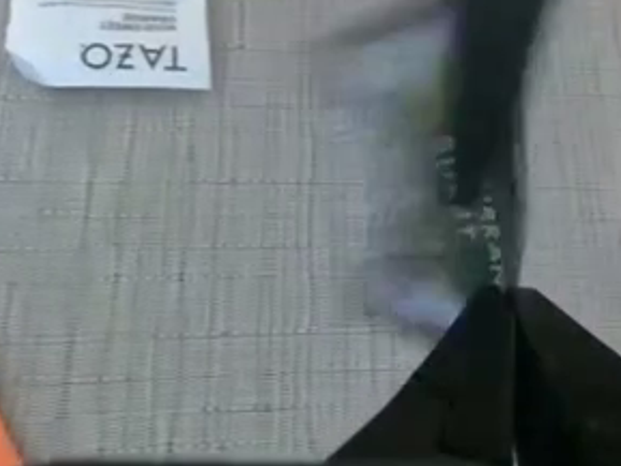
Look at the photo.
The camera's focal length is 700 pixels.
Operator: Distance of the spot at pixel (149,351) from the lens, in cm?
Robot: 23.1 centimetres
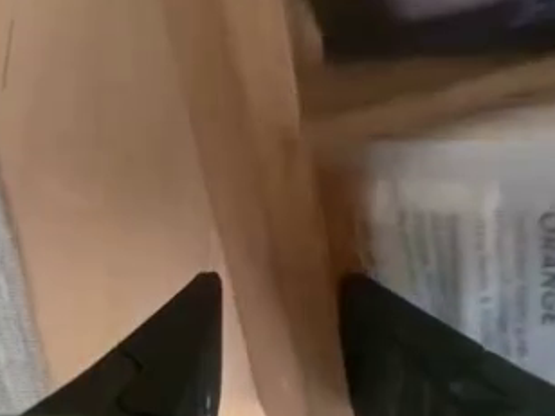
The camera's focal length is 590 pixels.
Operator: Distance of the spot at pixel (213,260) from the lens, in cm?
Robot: 12.2 centimetres
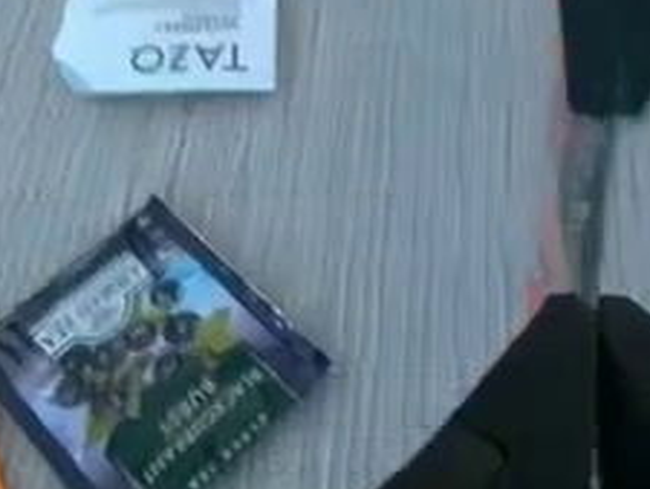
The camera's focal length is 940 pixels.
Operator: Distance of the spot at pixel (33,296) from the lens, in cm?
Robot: 26.2 centimetres
